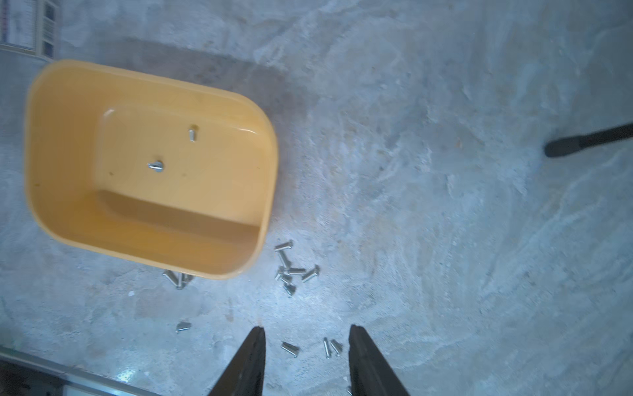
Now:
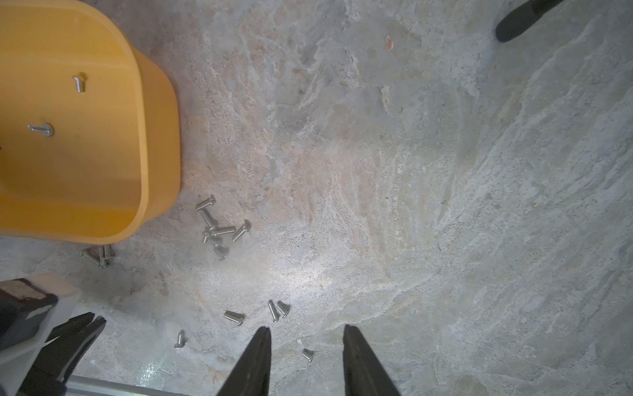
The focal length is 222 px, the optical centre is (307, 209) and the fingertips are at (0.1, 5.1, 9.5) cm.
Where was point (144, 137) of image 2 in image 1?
[270, 198]
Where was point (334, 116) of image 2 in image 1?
[406, 191]
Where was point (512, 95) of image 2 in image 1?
[553, 197]
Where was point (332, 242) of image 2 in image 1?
[388, 294]
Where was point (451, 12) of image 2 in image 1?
[510, 128]
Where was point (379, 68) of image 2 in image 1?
[448, 160]
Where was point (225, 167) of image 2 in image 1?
[306, 218]
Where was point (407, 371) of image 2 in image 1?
out of view
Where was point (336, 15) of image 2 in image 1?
[418, 115]
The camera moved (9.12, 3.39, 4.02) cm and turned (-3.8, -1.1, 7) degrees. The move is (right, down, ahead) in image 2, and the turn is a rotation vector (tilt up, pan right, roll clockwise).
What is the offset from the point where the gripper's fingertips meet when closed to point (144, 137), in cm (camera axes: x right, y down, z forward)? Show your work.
Match in image 1: (270, 198)
Lens distortion: small
Corrected for the turn = (270, 198) rotated by (3.8, 1.1, -7) degrees = (272, 188)
Parallax in x = 272 - 144 = 128 px
Pixels from centre = 272 - 307 = -35 px
Depth = (focal length * move right - pixels from centre * move ahead) / parallax = (222 * 9.12 - (-35) * 4.02) / 128 = (2024.64 - (-140.7)) / 128 = 2165.34 / 128 = 16.9 cm
Right of the camera ≈ -12.4 cm
Down from the camera ≈ -5.1 cm
From the fingertips = (right, down, depth) - fingertips = (-12.4, -5.1, 16.9) - (0.1, 5.1, 9.5) = (-12.5, -10.2, 7.4) cm
Between the fingers? no
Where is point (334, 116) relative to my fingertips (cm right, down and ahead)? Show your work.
Match in image 1: (406, 191)
Lens distortion: small
Corrected for the turn = (406, 191) rotated by (3.8, 1.1, -7) degrees = (408, 163)
Parallax in x = 408 - 334 = 74 px
Pixels from centre = 408 - 307 = 101 px
Depth = (focal length * move right - pixels from centre * move ahead) / parallax = (222 * 9.12 - 101 * 4.02) / 74 = (2024.64 - 406.02) / 74 = 1618.62 / 74 = 21.9 cm
Right of the camera ≈ 2.7 cm
Down from the camera ≈ -8.5 cm
From the fingertips = (right, down, depth) - fingertips = (2.7, -8.5, 21.9) - (0.1, 5.1, 9.5) = (2.6, -13.6, 12.4) cm
Between the fingers? no
